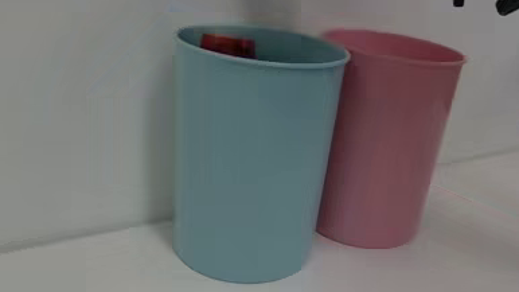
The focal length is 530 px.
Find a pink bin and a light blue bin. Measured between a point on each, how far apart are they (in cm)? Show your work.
Pink bin: at (393, 113), depth ≈ 50.2 cm
Light blue bin: at (249, 159), depth ≈ 43.5 cm
Gap across the image ≈ 13.6 cm
Depth gap = 50.2 - 43.5 = 6.7 cm
Distance = √(gap across the image² + depth gap²) = √(13.6² + 6.7²) = 15.2 cm
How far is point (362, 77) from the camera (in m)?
0.499
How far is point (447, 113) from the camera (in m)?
0.526
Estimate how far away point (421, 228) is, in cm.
64.5
